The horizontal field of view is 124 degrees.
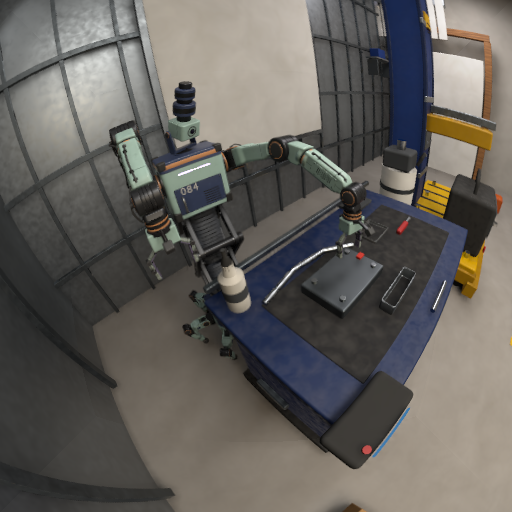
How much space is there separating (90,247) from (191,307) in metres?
1.049

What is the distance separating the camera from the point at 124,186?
1.700m

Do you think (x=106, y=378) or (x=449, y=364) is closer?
(x=449, y=364)

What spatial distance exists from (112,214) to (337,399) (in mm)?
1949

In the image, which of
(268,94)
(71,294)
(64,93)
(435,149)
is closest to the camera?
(64,93)

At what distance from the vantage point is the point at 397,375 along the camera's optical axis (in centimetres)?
56.5

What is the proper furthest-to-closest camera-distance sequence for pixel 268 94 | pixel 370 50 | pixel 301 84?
pixel 370 50 > pixel 301 84 > pixel 268 94

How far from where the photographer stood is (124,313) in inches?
80.36

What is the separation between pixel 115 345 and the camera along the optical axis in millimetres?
1752

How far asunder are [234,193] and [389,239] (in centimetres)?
180.0

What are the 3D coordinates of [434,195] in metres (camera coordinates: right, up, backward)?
(2.249, 0.762, -2.330)

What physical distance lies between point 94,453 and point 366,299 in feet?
4.735

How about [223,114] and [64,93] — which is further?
[223,114]

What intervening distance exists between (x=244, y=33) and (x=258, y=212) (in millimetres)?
2037

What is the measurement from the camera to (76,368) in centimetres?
112.8

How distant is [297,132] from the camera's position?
2.495m

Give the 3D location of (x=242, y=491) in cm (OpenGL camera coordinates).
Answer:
(-7.5, -131.2, -85.3)

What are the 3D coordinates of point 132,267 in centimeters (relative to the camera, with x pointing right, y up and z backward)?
(-117.7, -11.0, -204.9)

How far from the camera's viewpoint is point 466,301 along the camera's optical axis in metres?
1.489

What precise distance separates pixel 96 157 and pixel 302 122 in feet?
7.296

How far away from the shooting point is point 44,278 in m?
1.361

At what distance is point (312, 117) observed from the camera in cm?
253.6

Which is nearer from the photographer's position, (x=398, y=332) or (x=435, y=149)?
(x=398, y=332)
